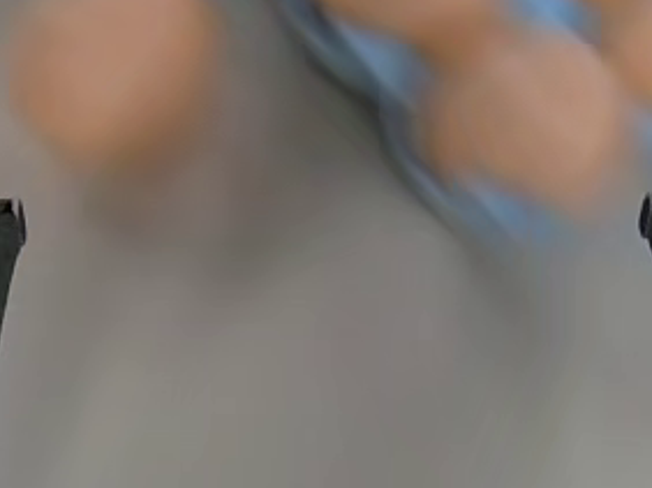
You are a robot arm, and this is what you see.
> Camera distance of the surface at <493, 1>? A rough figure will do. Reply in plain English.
205 mm from the camera.
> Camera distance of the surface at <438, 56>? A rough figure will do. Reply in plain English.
203 mm from the camera.
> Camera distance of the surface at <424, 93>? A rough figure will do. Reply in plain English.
198 mm from the camera.
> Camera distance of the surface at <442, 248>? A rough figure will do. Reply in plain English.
207 mm from the camera.
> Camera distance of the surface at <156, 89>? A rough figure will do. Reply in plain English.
185 mm from the camera.
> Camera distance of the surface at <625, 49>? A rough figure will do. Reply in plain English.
220 mm from the camera.
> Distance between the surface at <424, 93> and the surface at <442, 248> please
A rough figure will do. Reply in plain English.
My estimate is 35 mm.
